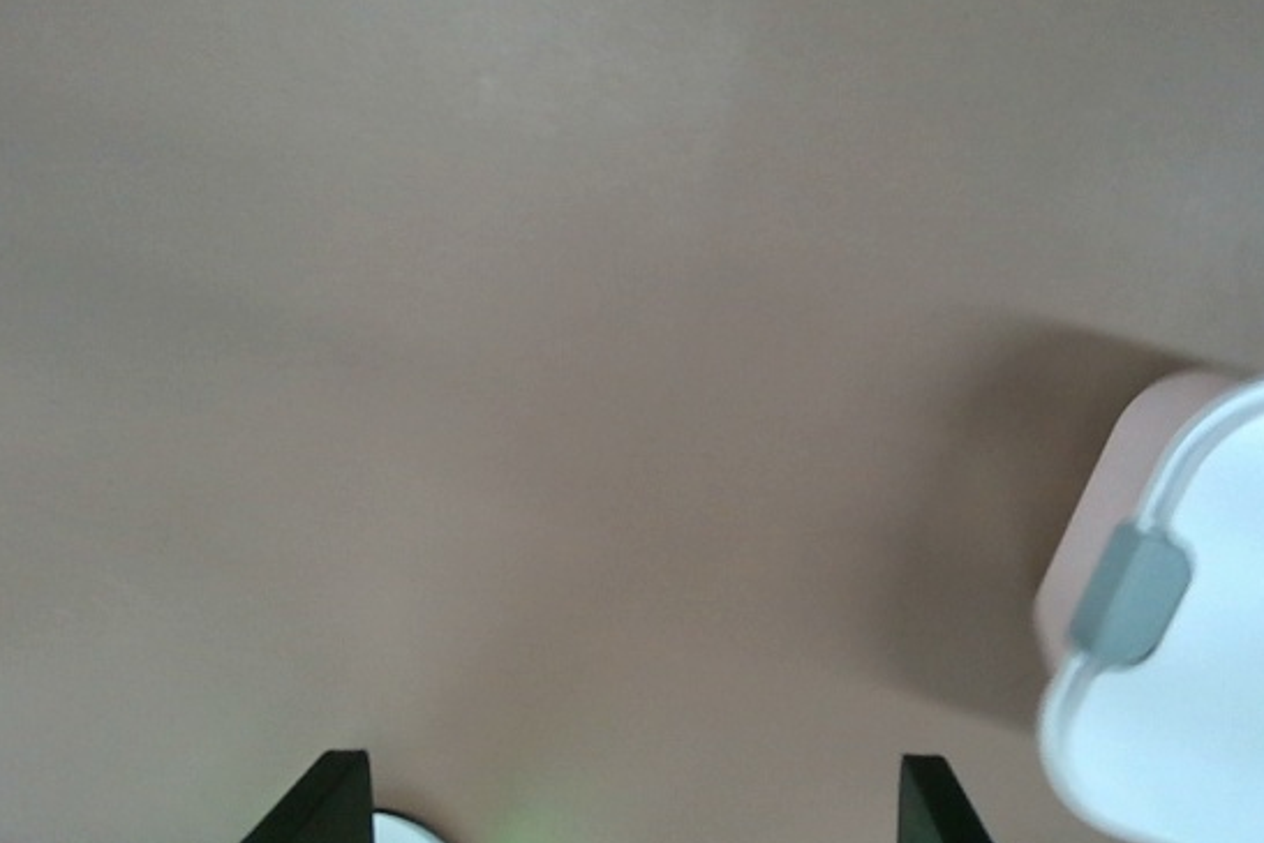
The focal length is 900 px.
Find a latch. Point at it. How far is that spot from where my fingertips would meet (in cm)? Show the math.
Where the fingertips would meet: at (635, 801), depth ≈ 16.4 cm
Latch: at (1126, 592), depth ≈ 38.6 cm
Ahead = object depth - fingertip depth = 38.6 - 16.4 = 22.2 cm
Right of the fingertips ≈ 19.9 cm
Down from the fingertips ≈ -0.6 cm
Distance = sqrt(ahead^2 + right^2 + down^2) = sqrt(22.2^2 + 19.9^2 + (-0.6)^2) = 29.8 cm
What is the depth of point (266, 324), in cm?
57.9
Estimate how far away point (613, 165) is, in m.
0.521
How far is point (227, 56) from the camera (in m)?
0.533
